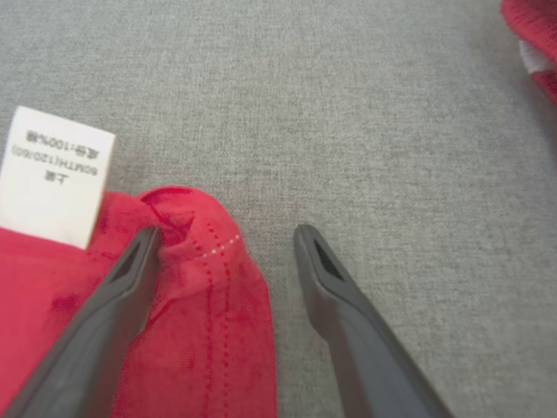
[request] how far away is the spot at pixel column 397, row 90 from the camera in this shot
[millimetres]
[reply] 145 millimetres
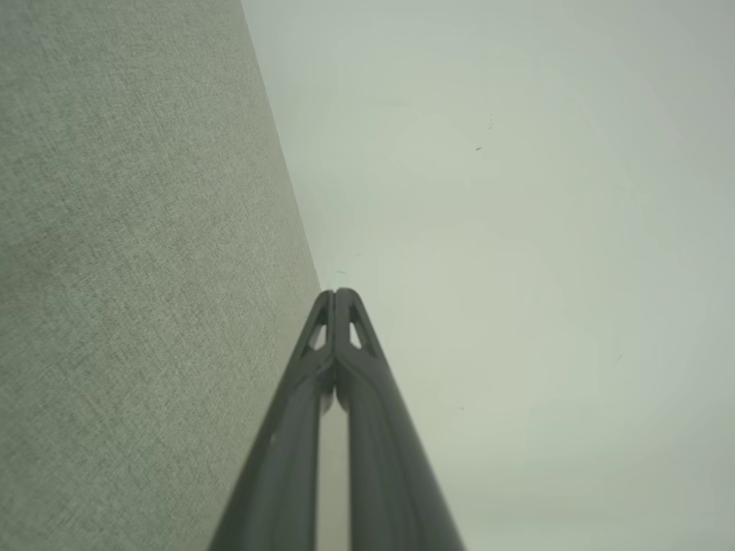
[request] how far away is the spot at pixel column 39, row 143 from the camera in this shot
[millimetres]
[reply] 134 millimetres
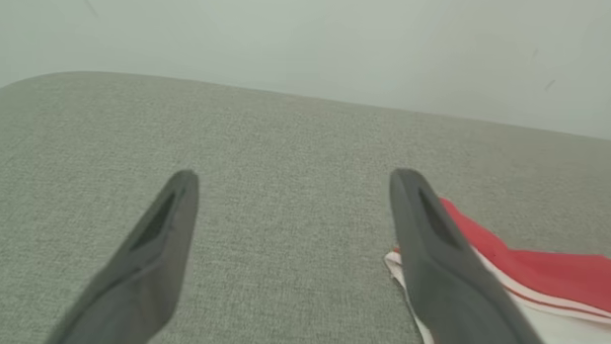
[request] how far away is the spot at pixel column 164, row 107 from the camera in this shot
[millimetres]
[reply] 402 millimetres
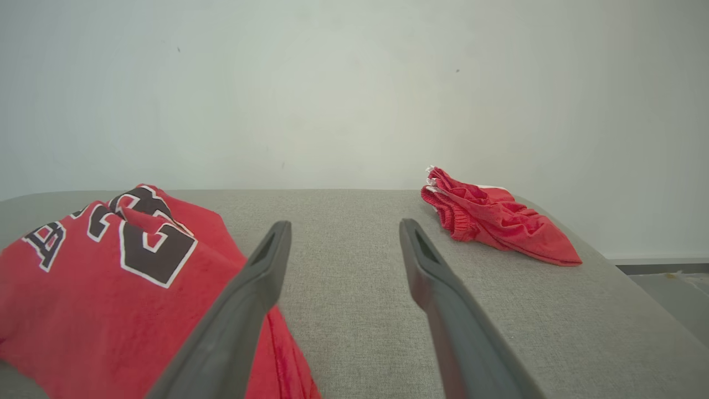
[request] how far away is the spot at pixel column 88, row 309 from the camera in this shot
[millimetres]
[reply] 175 millimetres
